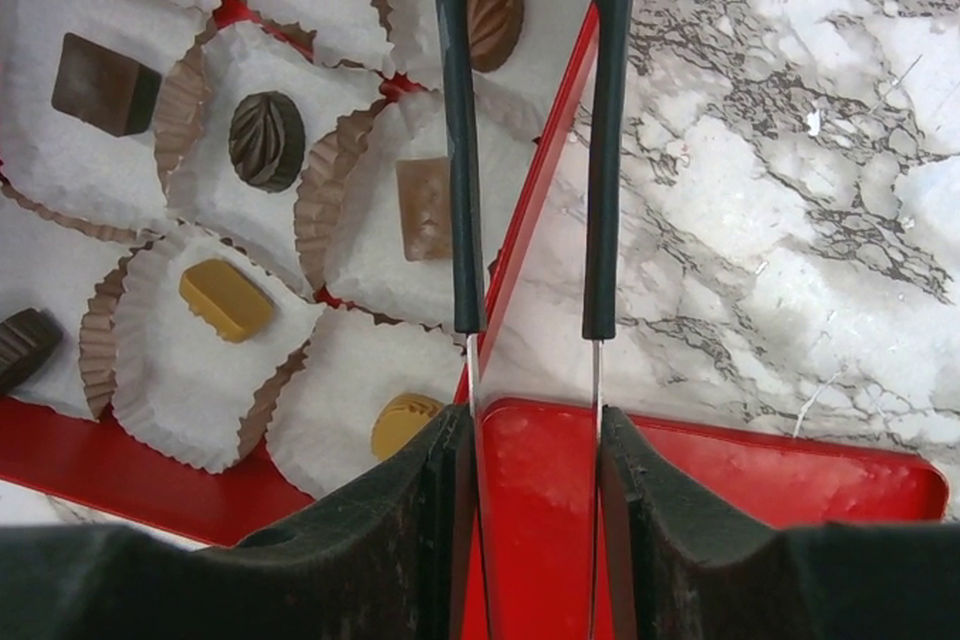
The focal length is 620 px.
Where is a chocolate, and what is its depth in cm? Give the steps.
Location: (105, 87)
Endpoints: (89, 122), (119, 53)
Size in pixels = √((119 - 89)² + (122 - 53)²) = 75 px
Real size ≈ 2.6 cm
Depth = focal length · real size / size in pixels = 620 · 2.6 / 75 = 21.5 cm
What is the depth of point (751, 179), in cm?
23.7
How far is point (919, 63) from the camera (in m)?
0.227
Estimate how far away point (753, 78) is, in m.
0.229
